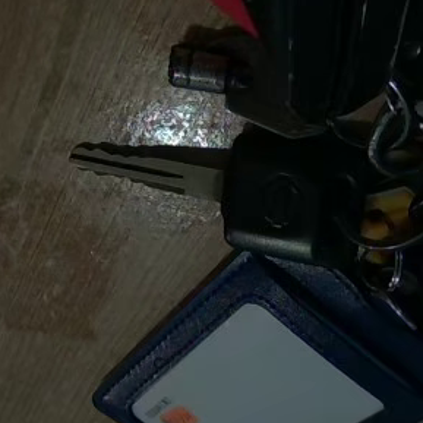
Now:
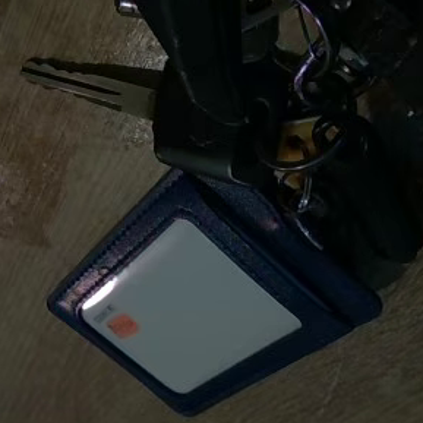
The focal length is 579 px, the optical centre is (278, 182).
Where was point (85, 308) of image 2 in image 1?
[136, 402]
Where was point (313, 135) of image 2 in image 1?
[410, 213]
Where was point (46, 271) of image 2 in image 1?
[90, 365]
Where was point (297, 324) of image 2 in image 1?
[379, 407]
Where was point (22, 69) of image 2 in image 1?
[71, 155]
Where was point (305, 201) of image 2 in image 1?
[396, 279]
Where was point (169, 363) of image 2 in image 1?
out of view
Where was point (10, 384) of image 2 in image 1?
out of view
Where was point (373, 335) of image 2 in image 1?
out of view
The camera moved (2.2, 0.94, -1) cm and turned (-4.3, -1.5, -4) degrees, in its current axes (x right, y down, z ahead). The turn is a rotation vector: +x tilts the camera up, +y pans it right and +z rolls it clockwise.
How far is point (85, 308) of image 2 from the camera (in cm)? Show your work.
Match in image 1: (136, 402)
Lens distortion: small
With the camera's turn undone = (136, 402) rotated by (4.3, 1.5, 4) degrees = (142, 343)
Parallax in x = 142 − 85 = 57 px
Pixels from centre = 142 − 278 = -136 px
Depth = (focal length × move right − pixels from centre × move ahead) ÷ parallax = (579 × 2.2 − (-136) × (-1)) ÷ 57 = (1273.8 − 136) ÷ 57 = 1137.8 ÷ 57 = 20.0 cm
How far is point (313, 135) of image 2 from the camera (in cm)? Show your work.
Match in image 1: (410, 213)
Lens distortion: small
With the camera's turn undone = (410, 213) rotated by (4.3, 1.5, 4) degrees = (425, 179)
Parallax in x = 425 − 313 = 112 px
Pixels from centre = 425 − 278 = 147 px
Depth = (focal length × move right − pixels from centre × move ahead) ÷ parallax = (579 × 2.2 − 147 × (-1)) ÷ 112 = (1273.8 − (-147)) ÷ 112 = 1420.8 ÷ 112 = 12.7 cm
